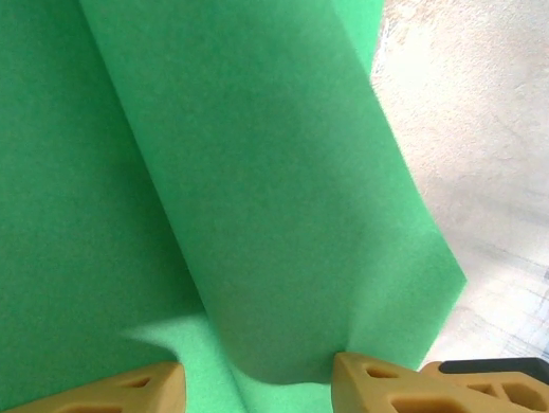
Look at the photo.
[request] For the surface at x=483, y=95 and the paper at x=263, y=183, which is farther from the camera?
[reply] the surface at x=483, y=95
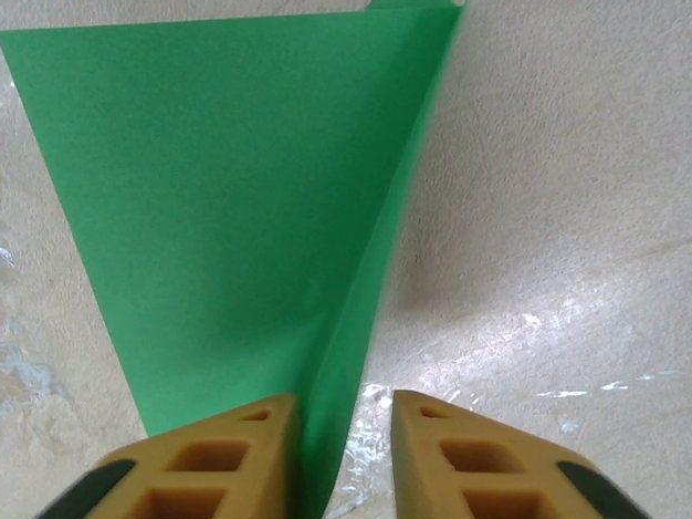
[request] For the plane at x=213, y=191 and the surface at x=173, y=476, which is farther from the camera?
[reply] the plane at x=213, y=191
